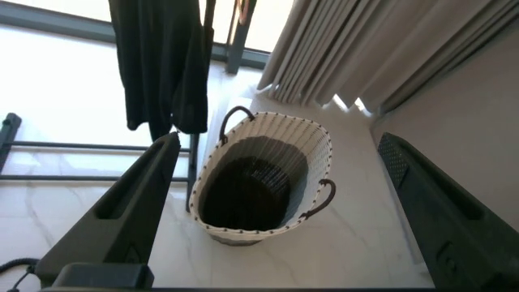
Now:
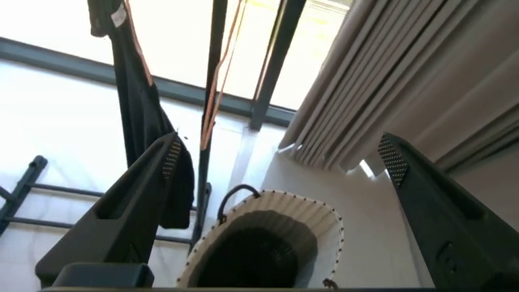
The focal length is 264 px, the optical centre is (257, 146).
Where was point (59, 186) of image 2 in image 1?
[43, 142]
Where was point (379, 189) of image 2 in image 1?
[352, 120]
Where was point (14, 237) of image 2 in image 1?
[6, 194]
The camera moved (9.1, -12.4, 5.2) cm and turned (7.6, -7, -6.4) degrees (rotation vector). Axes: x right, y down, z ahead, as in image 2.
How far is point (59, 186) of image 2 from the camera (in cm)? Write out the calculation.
In image 1: (43, 142)
Lens distortion: small
Without the rotation = (43, 142) rotated by (-7.6, 7, 6.4) degrees = (91, 156)
Shift in x = 91 - 59 = 32 px
Pixels from centre = 91 - 257 = -166 px
Depth = (focal length × move right - pixels from centre × move ahead) / shift = (264 × 9.1 - (-166) × 5.2) / 32 = (2402.4 - (-863.2)) / 32 = 3265.6 / 32 = 102.0 cm
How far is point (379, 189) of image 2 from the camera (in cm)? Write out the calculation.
In image 1: (352, 120)
Lens distortion: small
Without the rotation = (352, 120) rotated by (-7.6, 7, 6.4) degrees = (391, 168)
Shift in y = 168 - 189 = -21 px
Pixels from centre = 168 - 146 = 22 px
Depth = (focal length × move down - pixels from centre × move ahead) / shift = (264 × (-12.4) - 22 × 5.2) / (-21) = (-3273.6 - 114.4) / (-21) = -3388 / (-21) = 161.3 cm
